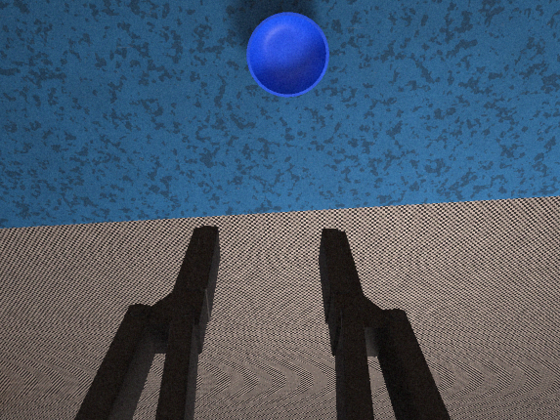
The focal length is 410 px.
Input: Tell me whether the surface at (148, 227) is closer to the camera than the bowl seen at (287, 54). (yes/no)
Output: No.
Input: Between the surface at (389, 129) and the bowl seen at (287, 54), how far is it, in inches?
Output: 5.9
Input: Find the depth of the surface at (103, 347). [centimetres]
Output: 186.2
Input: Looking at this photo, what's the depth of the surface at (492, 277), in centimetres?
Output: 156.5
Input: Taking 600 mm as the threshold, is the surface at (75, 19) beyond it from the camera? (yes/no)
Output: No.
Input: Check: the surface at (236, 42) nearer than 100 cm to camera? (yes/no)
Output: Yes.
